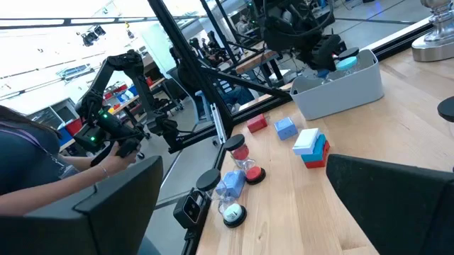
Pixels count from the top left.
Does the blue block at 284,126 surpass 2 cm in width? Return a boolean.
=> True
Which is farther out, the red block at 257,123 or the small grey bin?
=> The red block.
